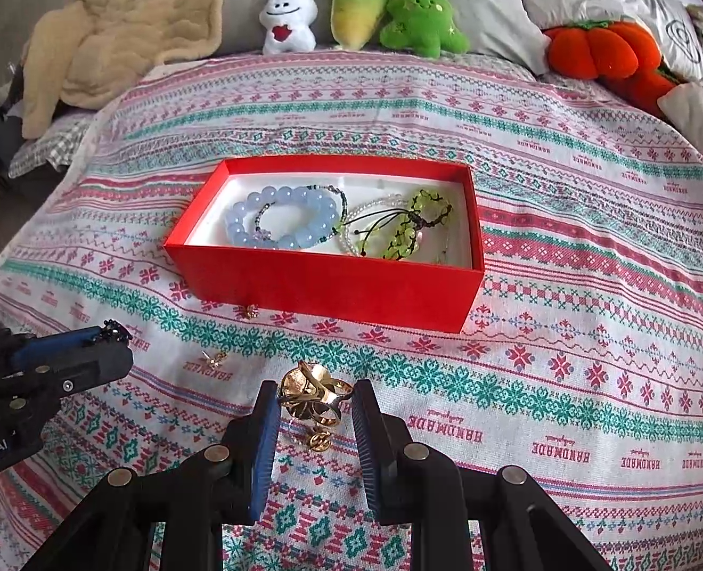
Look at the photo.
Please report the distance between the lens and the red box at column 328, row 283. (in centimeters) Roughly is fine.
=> Its depth is about 17 centimeters.
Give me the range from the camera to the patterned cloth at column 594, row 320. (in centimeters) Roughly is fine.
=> Looks like 18 centimeters.
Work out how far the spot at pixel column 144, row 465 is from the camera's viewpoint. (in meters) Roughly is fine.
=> The spot at pixel column 144, row 465 sits about 0.14 meters away.
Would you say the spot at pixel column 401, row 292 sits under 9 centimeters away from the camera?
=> No
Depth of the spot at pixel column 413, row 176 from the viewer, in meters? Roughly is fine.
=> Depth: 0.21 meters.
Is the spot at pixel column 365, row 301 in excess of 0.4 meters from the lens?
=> No
